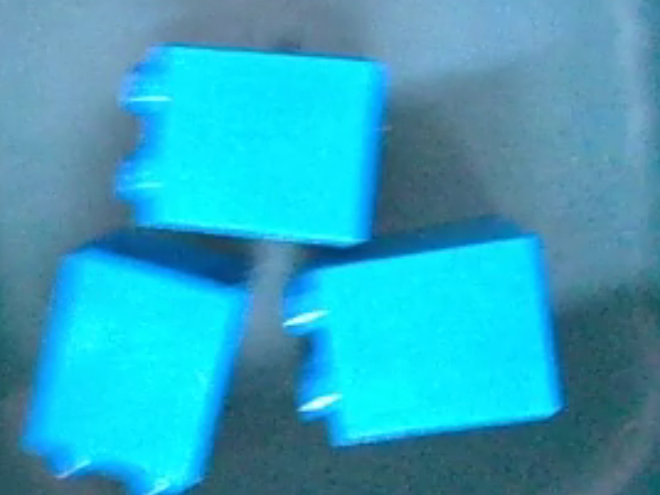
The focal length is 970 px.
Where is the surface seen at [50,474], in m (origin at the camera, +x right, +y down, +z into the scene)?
(-0.061, 0.049, 0.205)

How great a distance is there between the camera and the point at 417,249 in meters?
0.174

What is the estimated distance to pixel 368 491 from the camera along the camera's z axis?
20.8 cm

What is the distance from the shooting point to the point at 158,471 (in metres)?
0.177

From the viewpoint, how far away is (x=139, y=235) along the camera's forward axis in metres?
0.195

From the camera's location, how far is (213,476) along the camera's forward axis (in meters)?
0.208

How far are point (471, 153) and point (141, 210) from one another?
6.9cm

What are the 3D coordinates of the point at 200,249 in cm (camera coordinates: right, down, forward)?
(-2.6, 0.0, 19.4)

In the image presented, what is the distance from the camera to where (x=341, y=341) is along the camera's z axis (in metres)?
0.172

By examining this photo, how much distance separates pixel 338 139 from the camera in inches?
6.64

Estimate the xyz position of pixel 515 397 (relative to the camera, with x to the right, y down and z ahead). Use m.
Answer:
(0.031, 0.026, 0.174)

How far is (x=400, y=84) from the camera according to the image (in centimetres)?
19.8

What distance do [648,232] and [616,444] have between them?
0.043m

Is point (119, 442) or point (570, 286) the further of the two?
point (570, 286)

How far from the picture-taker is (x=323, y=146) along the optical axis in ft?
0.553

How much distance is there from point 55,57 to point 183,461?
0.086 meters

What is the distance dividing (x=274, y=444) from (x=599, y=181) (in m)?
0.085

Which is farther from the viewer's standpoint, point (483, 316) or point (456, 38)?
point (456, 38)

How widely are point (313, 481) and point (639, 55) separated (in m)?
0.107

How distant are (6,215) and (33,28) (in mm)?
40
